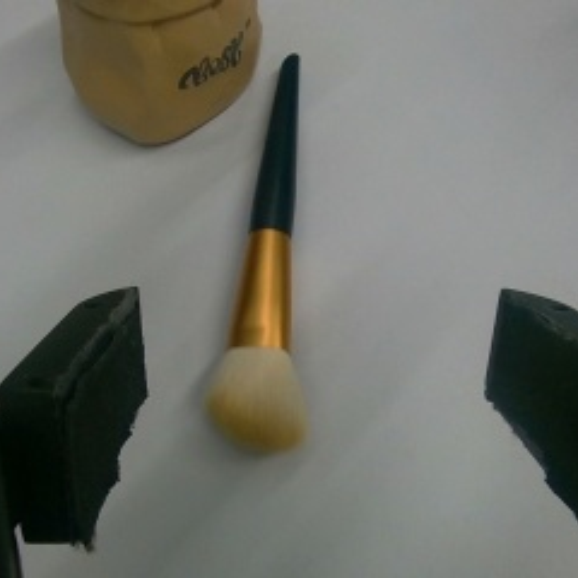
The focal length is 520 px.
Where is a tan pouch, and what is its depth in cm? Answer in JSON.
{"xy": [155, 66], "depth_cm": 18.9}
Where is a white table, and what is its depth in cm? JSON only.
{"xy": [545, 155], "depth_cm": 23.8}
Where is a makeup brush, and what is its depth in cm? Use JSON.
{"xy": [266, 273], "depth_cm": 18.7}
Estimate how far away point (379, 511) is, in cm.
17.2
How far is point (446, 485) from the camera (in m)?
0.177
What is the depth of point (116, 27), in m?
0.176
